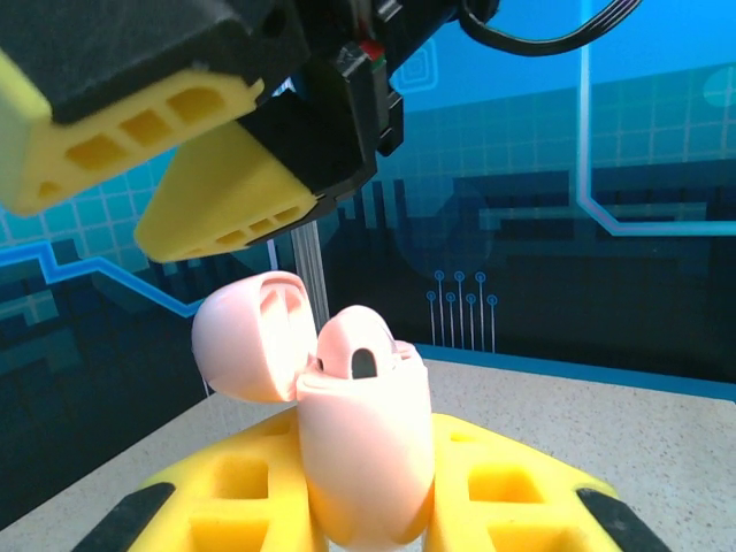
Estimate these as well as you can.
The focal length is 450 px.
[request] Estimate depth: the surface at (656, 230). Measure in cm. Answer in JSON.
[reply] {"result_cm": 59.7}
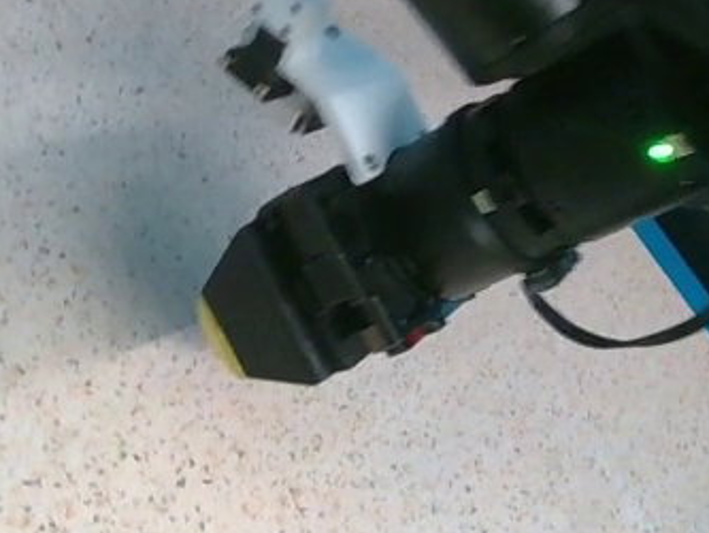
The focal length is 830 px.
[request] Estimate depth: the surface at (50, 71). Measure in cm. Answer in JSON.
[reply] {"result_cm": 40.6}
